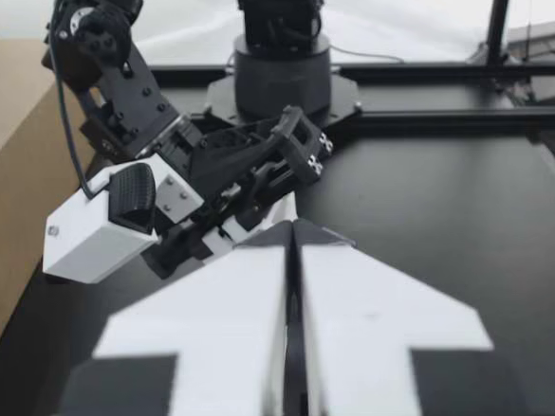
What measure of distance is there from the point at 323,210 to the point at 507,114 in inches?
12.01

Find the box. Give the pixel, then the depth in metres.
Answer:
(8, 171), 0.491 metres

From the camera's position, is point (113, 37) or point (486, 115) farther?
point (486, 115)

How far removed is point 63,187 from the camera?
613 millimetres

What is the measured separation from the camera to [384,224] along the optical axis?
1.934 feet

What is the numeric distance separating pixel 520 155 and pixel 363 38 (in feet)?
1.261

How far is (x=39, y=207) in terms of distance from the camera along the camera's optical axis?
555mm

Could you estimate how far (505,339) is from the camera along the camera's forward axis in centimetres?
45.7

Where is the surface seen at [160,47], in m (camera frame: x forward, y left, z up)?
(0.970, 0.185, 0.256)

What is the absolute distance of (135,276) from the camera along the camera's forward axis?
535 mm

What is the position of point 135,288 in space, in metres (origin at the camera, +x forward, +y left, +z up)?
(0.521, 0.121, -0.069)

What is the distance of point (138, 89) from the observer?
359 millimetres

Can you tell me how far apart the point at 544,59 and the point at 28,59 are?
27.98 inches

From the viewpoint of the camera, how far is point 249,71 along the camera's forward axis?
71.6 centimetres

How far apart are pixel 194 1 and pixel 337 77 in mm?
323

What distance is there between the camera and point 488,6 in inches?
34.51

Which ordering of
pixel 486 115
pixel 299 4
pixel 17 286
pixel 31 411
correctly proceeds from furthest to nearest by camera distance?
1. pixel 486 115
2. pixel 299 4
3. pixel 17 286
4. pixel 31 411

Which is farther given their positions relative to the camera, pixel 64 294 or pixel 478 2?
pixel 478 2
